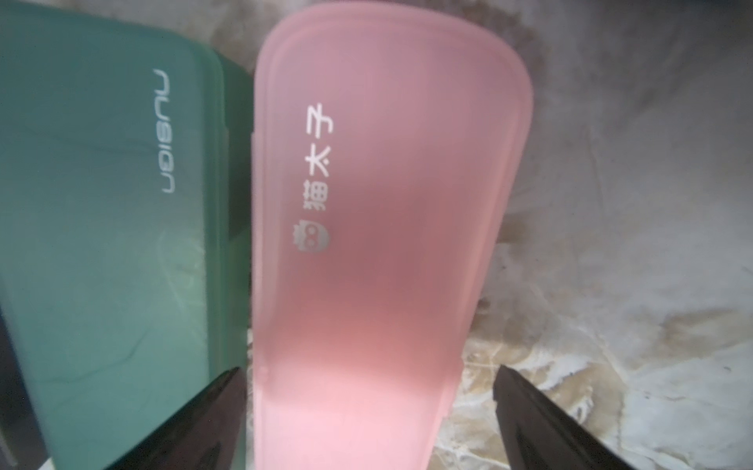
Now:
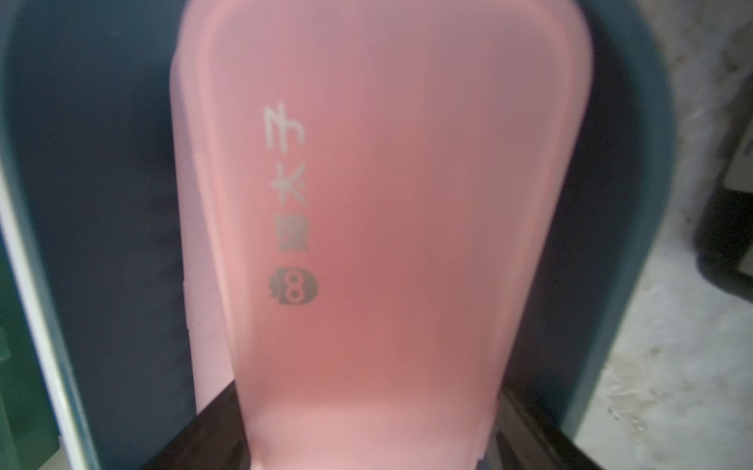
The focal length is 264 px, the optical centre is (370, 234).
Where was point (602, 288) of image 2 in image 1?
moved
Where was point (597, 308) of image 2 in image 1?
moved
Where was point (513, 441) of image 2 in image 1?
on the gripper
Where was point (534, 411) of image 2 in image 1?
on the gripper
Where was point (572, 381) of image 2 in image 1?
moved
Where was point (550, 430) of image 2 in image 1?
on the gripper
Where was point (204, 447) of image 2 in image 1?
on the gripper
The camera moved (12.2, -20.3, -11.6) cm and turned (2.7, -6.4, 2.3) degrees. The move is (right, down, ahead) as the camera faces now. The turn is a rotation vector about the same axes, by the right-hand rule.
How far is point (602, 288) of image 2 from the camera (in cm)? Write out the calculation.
Same point in image 1: it moved, so can't triangulate
Estimated depth ≈ 5.9 cm
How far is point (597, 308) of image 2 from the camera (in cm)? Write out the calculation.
Same point in image 1: it moved, so can't triangulate
Estimated depth ≈ 6.0 cm
